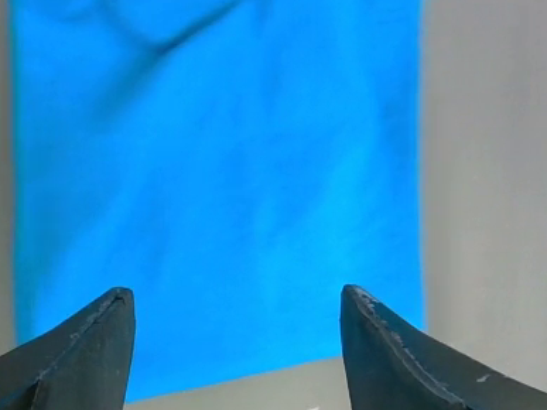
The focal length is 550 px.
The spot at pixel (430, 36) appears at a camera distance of 14.3 inches.
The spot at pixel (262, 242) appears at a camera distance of 10.3 inches.
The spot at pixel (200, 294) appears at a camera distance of 9.5 inches.
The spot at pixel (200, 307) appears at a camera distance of 9.5 inches.
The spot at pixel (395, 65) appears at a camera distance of 12.3 inches.
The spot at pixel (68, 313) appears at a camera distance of 8.3 inches.
